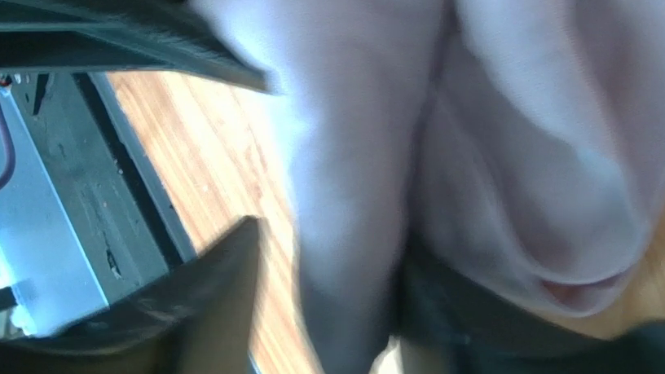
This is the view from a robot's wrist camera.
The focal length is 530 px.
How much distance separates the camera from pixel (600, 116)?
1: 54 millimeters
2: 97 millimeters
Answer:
2: 97 millimeters
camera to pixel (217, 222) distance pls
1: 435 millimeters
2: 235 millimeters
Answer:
2: 235 millimeters
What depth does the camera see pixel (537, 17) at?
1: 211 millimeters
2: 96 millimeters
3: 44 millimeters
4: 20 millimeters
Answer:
2: 96 millimeters
